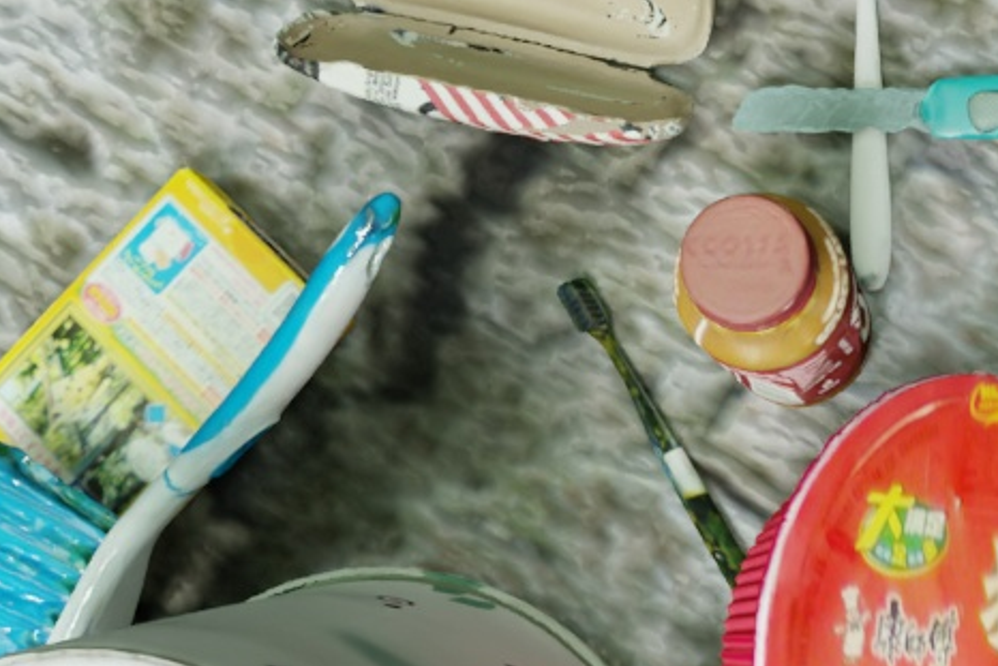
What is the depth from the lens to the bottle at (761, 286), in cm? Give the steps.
Opposite edges: (774, 195), (774, 402)
Actual size across the line of sight ≈ 7.0 cm
Apparent size = 402 − 195 = 207 px
Focal length ≈ 1970 px
Distance from the camera = focal length × actual size / apparent size = 1970 × 7.0 / 207 = 66.6 cm
